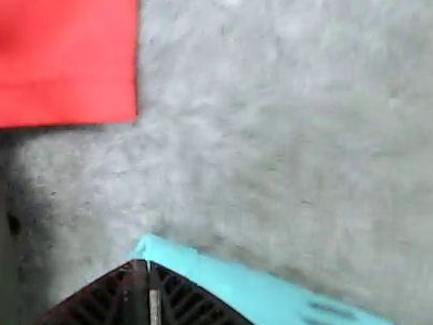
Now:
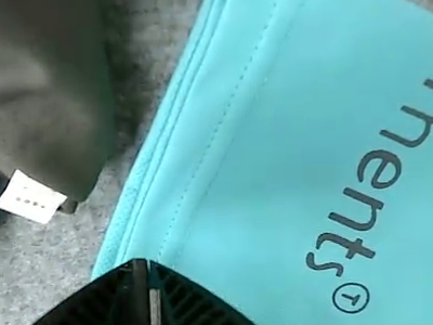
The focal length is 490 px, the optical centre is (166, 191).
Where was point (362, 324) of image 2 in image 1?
out of view
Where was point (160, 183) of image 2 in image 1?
out of view
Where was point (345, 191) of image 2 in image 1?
out of view
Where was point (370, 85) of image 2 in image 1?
out of view
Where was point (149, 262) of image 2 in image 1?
on the gripper
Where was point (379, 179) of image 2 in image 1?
out of view
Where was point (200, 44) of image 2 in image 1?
hidden
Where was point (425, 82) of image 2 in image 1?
out of view
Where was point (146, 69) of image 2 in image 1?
hidden
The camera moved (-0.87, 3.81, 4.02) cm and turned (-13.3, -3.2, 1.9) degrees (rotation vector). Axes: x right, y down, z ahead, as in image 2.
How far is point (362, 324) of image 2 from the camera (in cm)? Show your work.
Match in image 1: out of view, so can't triangulate
Depth ≈ 16.4 cm
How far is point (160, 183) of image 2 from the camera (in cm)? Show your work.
Match in image 1: out of view, so can't triangulate
Depth ≈ 14.3 cm
